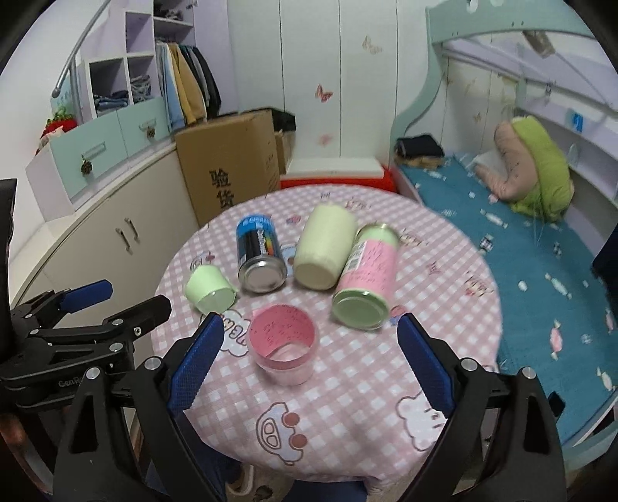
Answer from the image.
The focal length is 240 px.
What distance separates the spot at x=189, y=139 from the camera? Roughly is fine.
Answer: 37 in.
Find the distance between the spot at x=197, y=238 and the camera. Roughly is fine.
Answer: 18 in.
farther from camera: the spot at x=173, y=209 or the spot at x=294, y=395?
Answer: The spot at x=173, y=209.
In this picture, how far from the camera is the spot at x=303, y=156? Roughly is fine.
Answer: 67 in.
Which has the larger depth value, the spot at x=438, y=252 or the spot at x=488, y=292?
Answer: The spot at x=438, y=252.
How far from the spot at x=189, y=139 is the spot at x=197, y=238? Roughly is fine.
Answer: 31 in.
